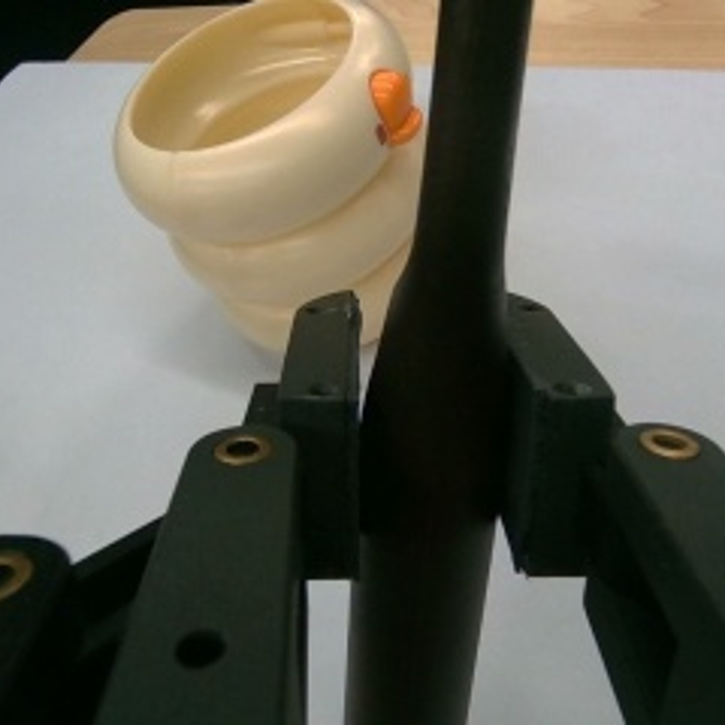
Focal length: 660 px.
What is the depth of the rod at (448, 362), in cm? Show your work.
True size ≈ 1.7 cm
Opposite edges: (380, 359), (509, 366)
Apparent size = √((509 - 380)² + (366 - 359)²) = 129 px
Distance = focal length × true size / apparent size = 660 × 1.7 / 129 = 8.7 cm
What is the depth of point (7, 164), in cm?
43.3
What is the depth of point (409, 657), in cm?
9.7
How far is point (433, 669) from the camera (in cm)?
9.8
